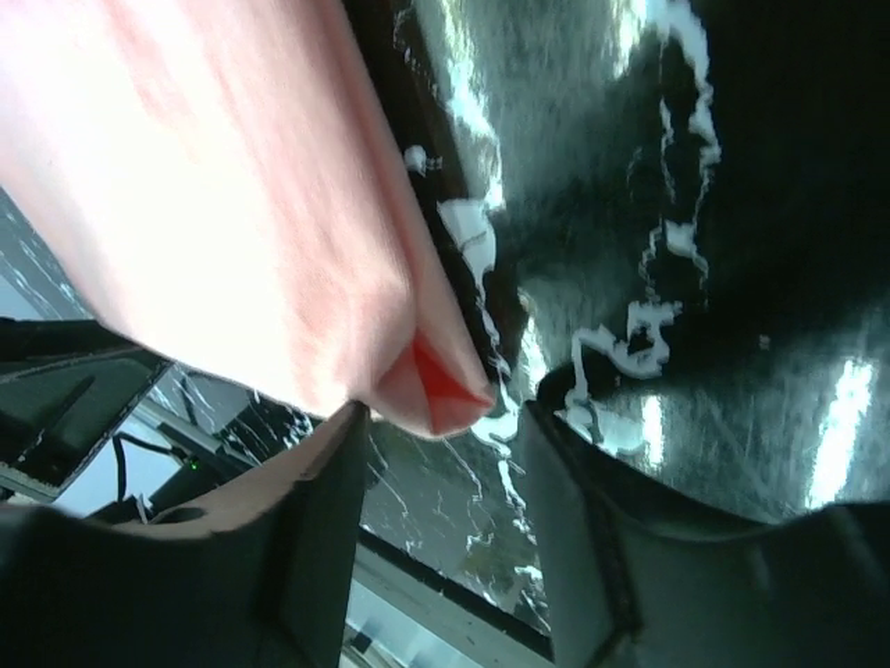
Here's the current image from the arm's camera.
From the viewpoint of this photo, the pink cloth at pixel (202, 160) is 5 inches away.
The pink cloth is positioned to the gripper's left.
